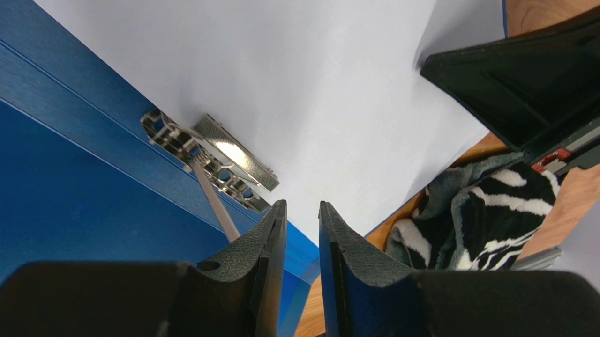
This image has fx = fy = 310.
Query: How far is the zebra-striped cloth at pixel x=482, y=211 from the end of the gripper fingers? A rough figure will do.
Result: approximately 198 millimeters
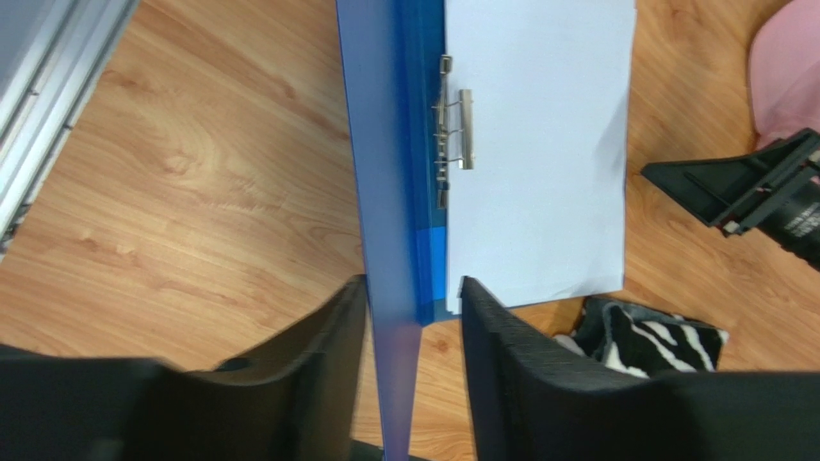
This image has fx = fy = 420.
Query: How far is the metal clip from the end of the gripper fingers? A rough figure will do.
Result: approximately 261 millimeters
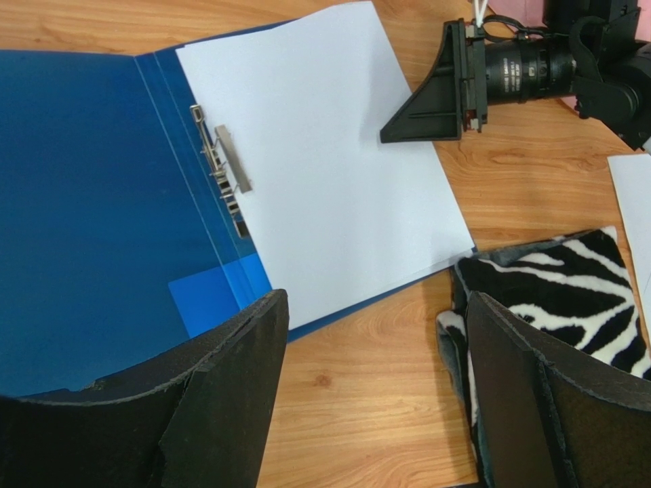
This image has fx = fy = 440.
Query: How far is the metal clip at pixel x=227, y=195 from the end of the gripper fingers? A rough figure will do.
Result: approximately 323 millimeters
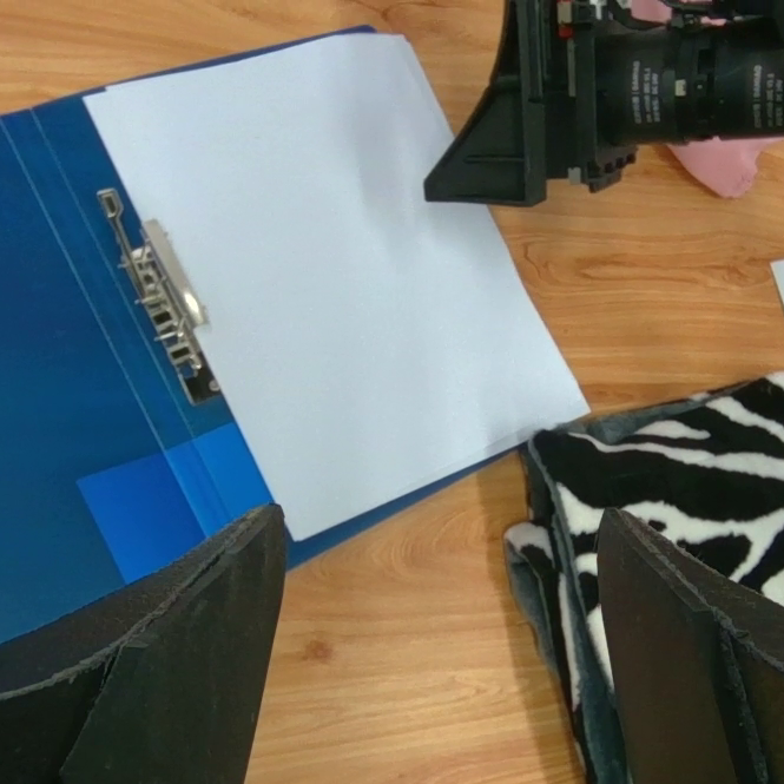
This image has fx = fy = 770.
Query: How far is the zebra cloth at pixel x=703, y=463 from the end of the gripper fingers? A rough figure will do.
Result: approximately 386 millimeters
